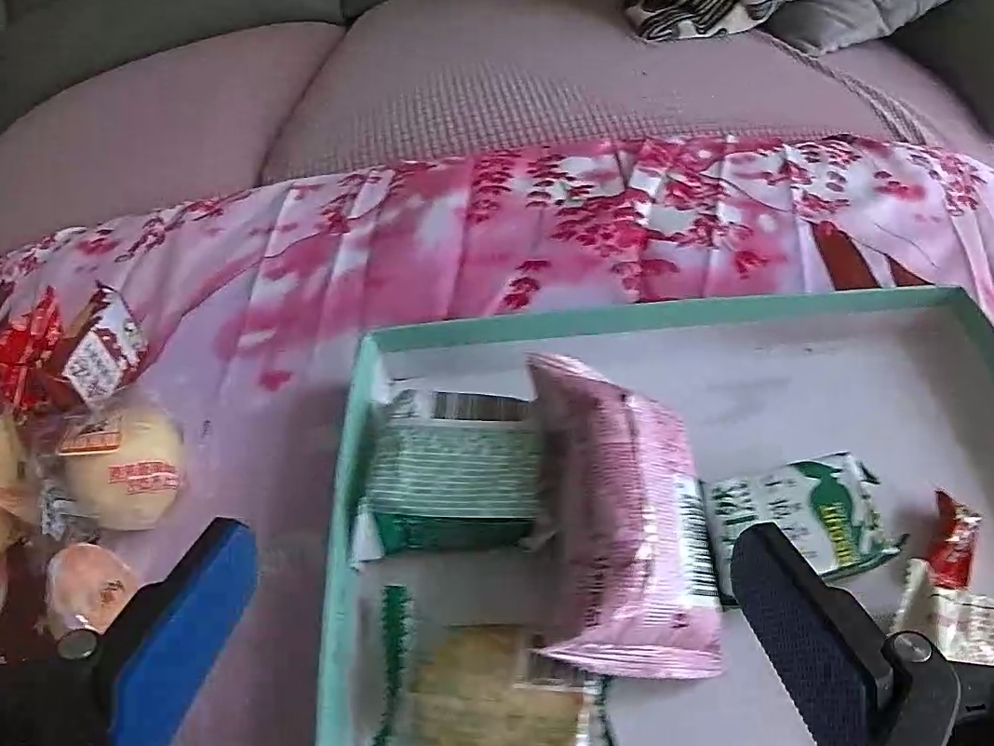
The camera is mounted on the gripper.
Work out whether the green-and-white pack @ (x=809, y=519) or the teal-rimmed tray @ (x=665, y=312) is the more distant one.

The teal-rimmed tray is more distant.

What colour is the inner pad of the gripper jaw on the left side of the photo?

Blue

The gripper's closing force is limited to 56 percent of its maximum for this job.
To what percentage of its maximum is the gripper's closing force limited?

56 percent

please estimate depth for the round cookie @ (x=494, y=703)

That's 0.142 metres.

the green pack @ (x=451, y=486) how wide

0.057 metres wide.

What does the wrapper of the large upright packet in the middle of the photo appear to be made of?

It appears to be made of thin, shiny plastic film.

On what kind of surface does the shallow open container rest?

A floral-patterned cloth

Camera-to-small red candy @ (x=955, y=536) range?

It's roughly 0.154 metres from the lens.

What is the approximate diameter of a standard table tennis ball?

About 40 millimetres

